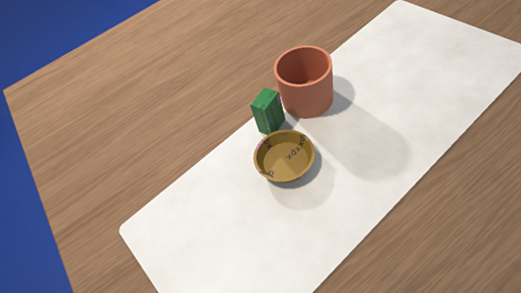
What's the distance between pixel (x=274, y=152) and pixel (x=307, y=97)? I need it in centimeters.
7.9 cm
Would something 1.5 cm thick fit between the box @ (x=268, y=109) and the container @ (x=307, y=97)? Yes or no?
no
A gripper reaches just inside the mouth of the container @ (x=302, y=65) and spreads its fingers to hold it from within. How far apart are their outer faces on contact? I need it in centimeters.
6.5 cm
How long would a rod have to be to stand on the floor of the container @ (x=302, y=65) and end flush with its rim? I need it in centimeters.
5.9 cm
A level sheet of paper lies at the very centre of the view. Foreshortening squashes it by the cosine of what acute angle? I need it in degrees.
37 deg
